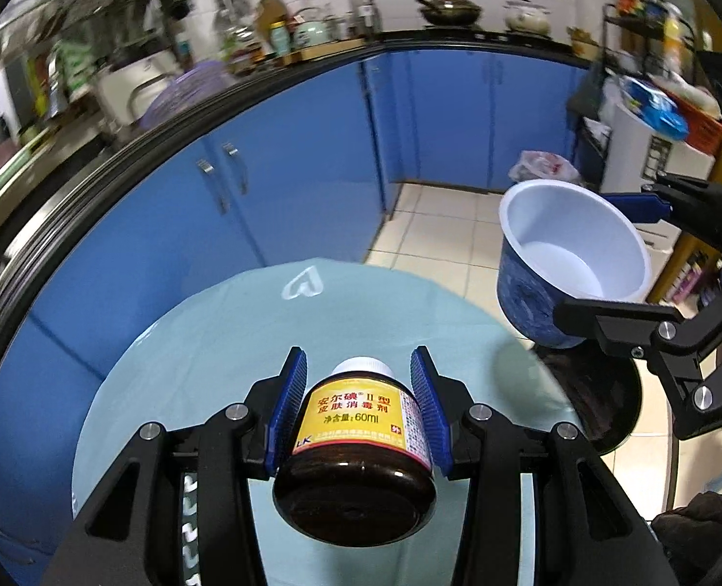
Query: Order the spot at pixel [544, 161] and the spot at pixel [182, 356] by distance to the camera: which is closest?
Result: The spot at pixel [182, 356]
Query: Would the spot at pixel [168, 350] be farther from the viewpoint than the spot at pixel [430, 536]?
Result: Yes
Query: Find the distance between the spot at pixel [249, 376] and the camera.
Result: Roughly 0.263 meters
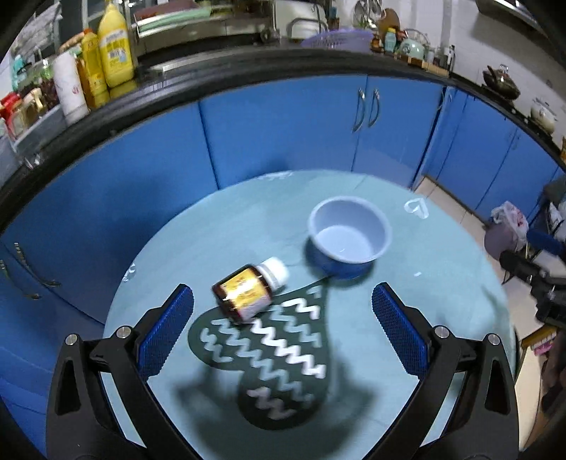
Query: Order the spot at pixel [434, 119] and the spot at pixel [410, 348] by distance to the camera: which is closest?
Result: The spot at pixel [410, 348]
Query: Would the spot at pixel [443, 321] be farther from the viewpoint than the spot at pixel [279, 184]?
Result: No
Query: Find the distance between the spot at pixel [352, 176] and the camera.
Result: Roughly 0.351 meters
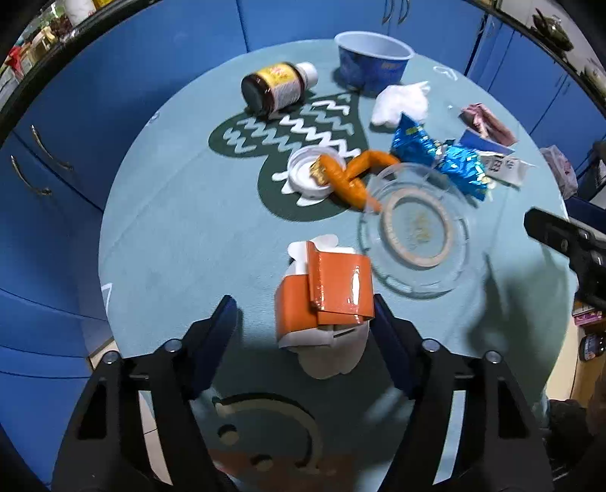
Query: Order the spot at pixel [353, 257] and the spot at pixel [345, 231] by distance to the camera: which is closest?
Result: The spot at pixel [353, 257]
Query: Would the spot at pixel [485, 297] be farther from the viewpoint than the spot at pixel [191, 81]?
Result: No
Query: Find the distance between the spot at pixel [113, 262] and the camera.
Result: Roughly 0.153 meters
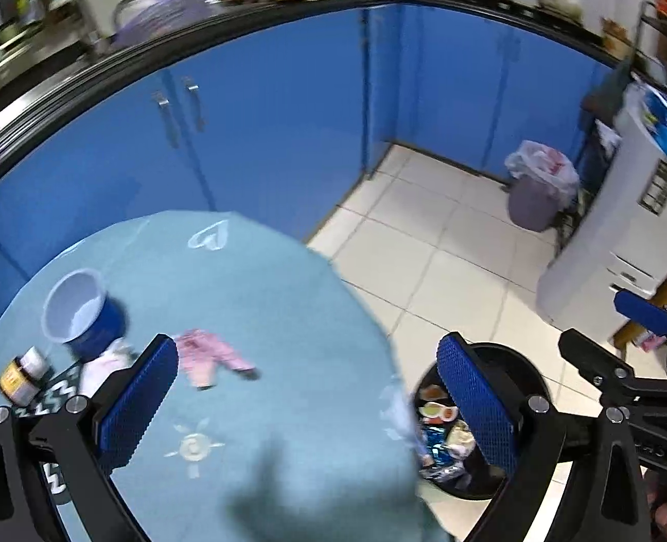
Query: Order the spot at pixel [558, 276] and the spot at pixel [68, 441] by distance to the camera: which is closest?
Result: The spot at pixel [68, 441]
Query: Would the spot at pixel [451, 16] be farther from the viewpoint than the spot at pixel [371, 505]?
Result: Yes
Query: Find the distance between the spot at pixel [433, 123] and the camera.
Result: Roughly 1.299 meters
